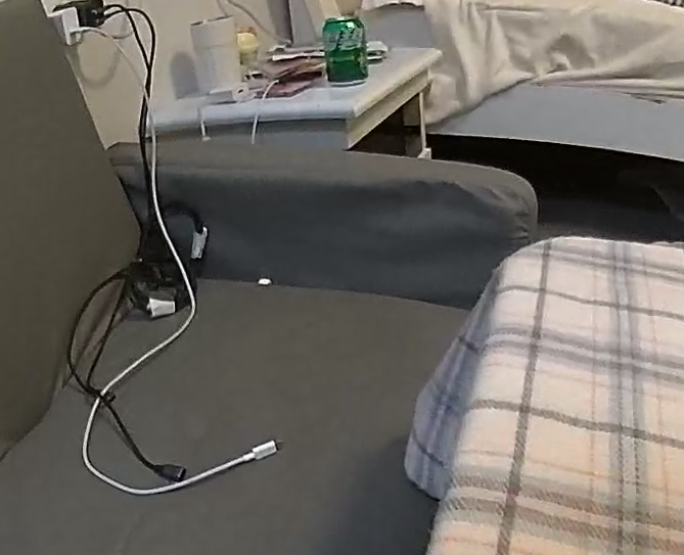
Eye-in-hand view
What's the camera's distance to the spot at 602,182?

~1679 millimeters.

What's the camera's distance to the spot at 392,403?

~571 millimeters.

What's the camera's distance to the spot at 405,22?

~1344 millimeters.

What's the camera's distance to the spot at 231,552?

~449 millimeters.

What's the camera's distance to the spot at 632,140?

~1256 millimeters.

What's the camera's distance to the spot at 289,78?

~1064 millimeters.

